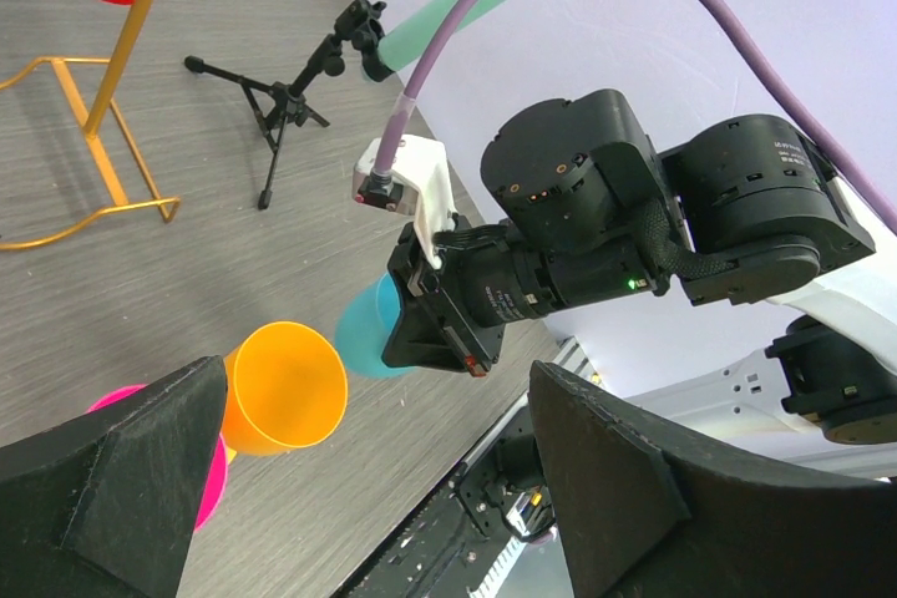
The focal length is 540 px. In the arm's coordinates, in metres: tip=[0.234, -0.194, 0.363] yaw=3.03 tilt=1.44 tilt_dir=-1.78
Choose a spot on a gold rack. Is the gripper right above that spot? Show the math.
Gold rack: pixel (89, 117)
Going straight down, the gripper lands at: (95, 524)
Error right in the image: about -0.096 m
Error up in the image: about 0.297 m
Image right, in the arm's axes = (cos(yaw), sin(yaw)) = (cos(3.03), sin(3.03)) = (-0.994, 0.111)
Image up, in the arm's axes = (-sin(yaw), cos(yaw)) = (-0.111, -0.994)
Move = error right * image right + error up * image up = -0.096 * (-0.994, 0.111) + 0.297 * (-0.111, -0.994) = (0.062, -0.306) m
Target = tip + move = (0.234, -0.194) + (0.062, -0.306) = (0.296, -0.500) m
Distance to move = sqrt(0.062^2 + (-0.306)^2) = 0.312 m
Lined up (within 0.02 m)? 0.312 >= 0.02, so no
